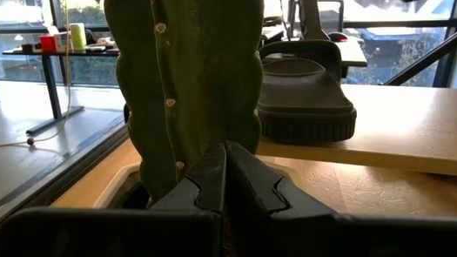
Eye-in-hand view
(1) If you stuck a marker halfway between the cactus at 188,72 and the matte black slide at 306,111, which side of the marker would the cactus at 188,72 be on, right or left?
Solution: Left.
(2) Which way, right or left in the image, would the matte black slide at 306,111 be shoved if the cactus at 188,72 were pushed straight into it?
Solution: Right.
(3) If someone said the cactus at 188,72 is nearer the camera than the matte black slide at 306,111, would they be right or wrong?
Solution: Right.
(4) Switching sharp focus from the matte black slide at 306,111 to the cactus at 188,72, should the focus distance move nearer or farther?
Solution: Nearer.
